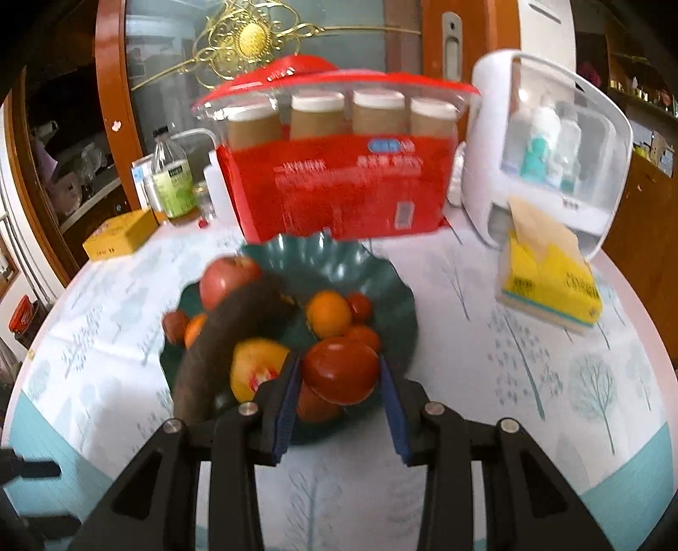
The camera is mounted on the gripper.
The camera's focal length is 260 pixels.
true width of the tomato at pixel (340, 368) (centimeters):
3.5
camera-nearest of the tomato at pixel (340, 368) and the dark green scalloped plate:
tomato
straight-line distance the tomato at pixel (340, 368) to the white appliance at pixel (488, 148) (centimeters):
31.1
